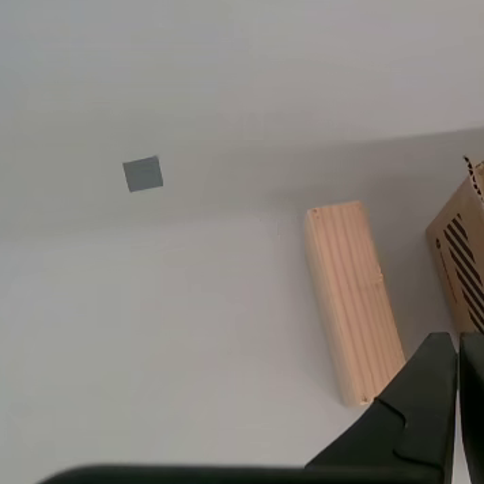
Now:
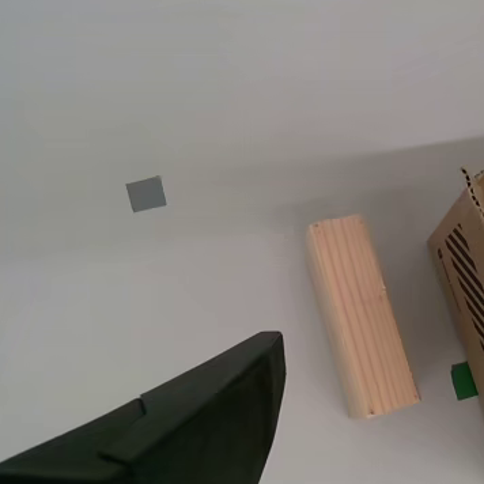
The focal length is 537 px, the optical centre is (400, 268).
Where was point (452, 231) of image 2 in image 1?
[451, 221]
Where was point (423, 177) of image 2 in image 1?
[423, 166]
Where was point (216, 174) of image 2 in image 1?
[215, 156]
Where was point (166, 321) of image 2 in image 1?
[160, 303]
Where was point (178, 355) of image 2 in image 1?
[172, 337]
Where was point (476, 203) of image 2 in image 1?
[478, 192]
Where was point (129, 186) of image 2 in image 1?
[126, 165]
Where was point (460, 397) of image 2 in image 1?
hidden
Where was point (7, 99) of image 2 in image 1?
[3, 73]
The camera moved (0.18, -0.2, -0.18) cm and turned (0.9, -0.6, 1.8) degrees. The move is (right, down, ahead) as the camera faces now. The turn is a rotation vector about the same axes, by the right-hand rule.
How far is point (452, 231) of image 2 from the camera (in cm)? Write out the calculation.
Match in image 1: (451, 221)
Lens distortion: small
With the camera's turn undone = (451, 221) rotated by (-0.9, 0.6, -1.8) degrees = (455, 228)
Disparity in x = 455 - 452 = 3 px, too small to triangulate
Estimated depth ≈ 36.0 cm
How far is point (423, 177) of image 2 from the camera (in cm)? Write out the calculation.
Match in image 1: (423, 166)
Lens distortion: small
With the camera's turn undone = (423, 166) rotated by (-0.9, 0.6, -1.8) degrees = (425, 174)
Disparity in y = 174 - 177 = -3 px, too small to triangulate
Estimated depth ≈ 42.9 cm
